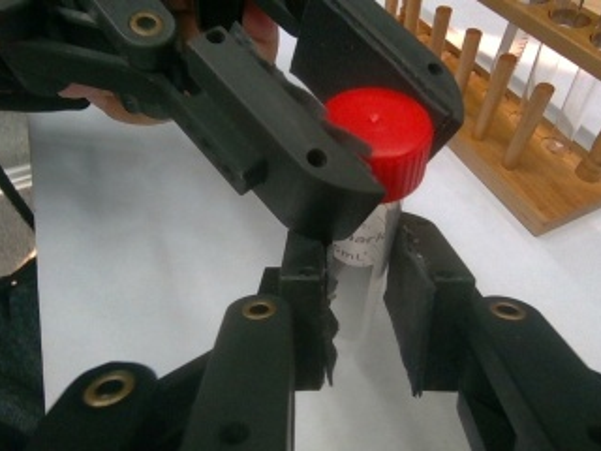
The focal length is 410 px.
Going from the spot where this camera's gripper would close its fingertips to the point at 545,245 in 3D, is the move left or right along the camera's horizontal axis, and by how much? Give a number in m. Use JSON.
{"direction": "right", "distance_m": 0.129}

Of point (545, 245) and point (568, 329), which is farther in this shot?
point (545, 245)

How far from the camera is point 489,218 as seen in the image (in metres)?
0.244

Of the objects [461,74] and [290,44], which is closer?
[461,74]

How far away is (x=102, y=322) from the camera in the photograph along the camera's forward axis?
21.6 cm

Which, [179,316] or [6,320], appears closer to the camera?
[179,316]

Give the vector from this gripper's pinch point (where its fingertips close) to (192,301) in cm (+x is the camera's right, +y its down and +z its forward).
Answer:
(-7.1, 3.4, 10.9)

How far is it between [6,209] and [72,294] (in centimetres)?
109.9

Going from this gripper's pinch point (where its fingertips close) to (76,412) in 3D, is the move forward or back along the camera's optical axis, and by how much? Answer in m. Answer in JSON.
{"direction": "back", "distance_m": 0.060}

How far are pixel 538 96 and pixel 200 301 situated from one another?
8.23 inches

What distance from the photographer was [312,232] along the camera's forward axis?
87mm

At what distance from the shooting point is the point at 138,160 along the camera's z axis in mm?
289

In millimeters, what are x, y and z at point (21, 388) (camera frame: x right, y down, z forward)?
(-160, 94, 241)

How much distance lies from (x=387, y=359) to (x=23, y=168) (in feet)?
4.339

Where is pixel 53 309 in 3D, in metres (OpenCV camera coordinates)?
(-0.131, 0.045, 0.223)

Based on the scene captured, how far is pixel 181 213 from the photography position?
258 millimetres

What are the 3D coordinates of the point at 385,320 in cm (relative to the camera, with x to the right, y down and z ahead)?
(4.4, 4.9, 20.8)

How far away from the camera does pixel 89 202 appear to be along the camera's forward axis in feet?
0.879

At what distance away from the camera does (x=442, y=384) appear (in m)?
0.081

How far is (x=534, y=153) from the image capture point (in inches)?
10.06

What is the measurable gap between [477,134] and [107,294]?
0.798ft

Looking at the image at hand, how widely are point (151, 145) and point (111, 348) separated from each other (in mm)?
150

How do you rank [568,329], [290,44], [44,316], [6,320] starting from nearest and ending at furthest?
1. [568,329]
2. [44,316]
3. [6,320]
4. [290,44]

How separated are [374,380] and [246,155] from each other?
148 mm

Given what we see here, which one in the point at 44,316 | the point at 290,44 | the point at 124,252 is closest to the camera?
the point at 44,316

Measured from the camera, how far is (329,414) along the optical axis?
0.183 meters

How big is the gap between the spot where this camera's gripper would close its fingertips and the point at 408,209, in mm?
151
